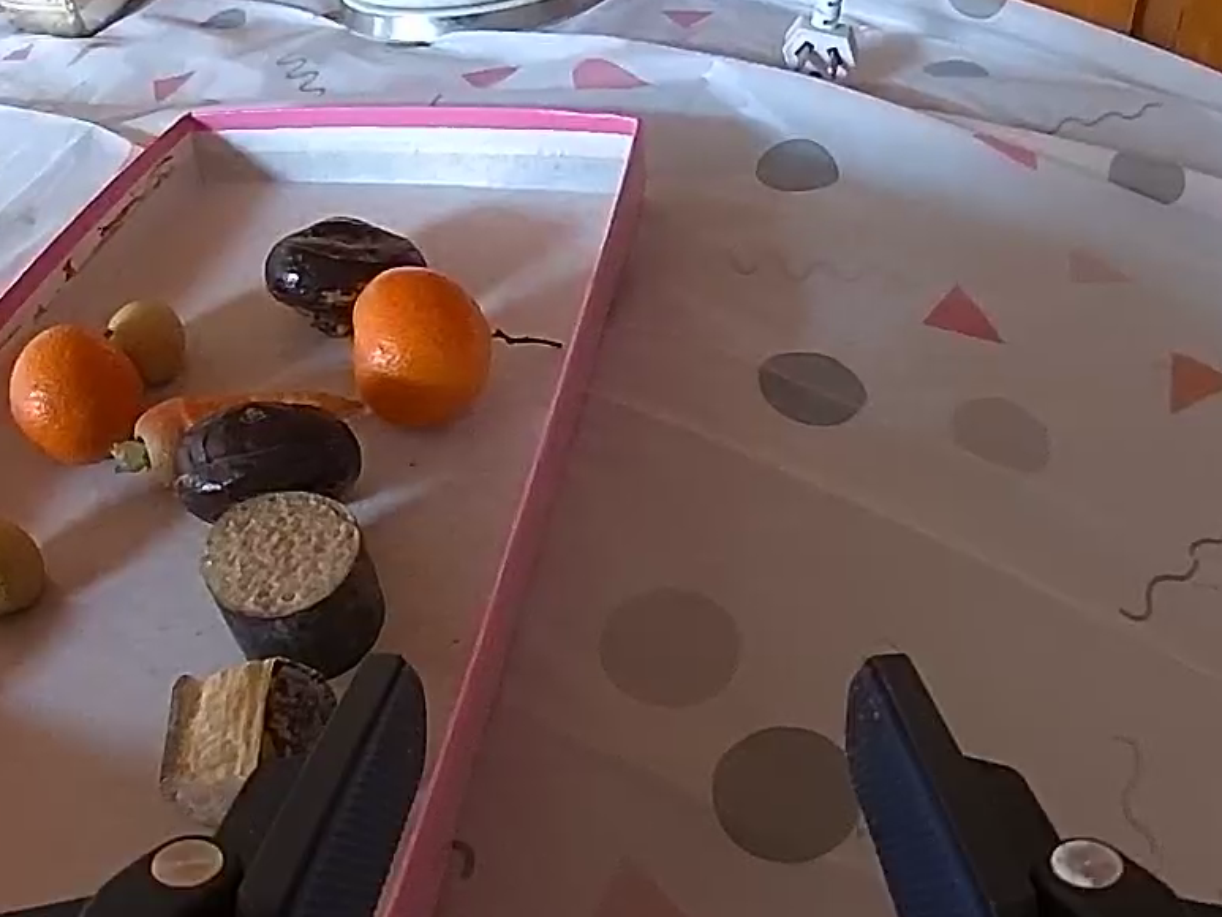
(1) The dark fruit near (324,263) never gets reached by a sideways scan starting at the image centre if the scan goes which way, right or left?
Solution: right
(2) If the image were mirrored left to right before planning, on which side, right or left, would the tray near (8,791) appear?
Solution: right
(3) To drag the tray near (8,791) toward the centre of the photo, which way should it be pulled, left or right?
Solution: right
